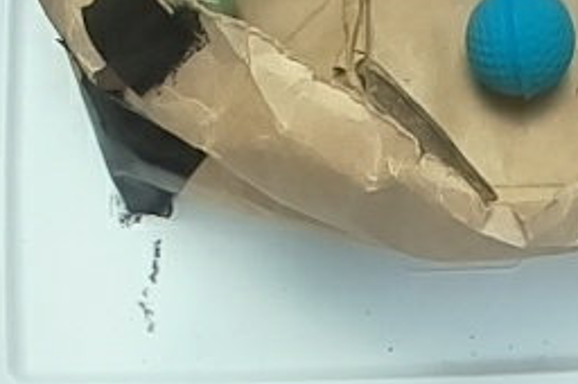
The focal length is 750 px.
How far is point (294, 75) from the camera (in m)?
0.170
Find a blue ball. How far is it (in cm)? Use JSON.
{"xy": [520, 25], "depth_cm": 25.9}
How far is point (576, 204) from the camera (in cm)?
16.1
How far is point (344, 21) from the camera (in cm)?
28.6
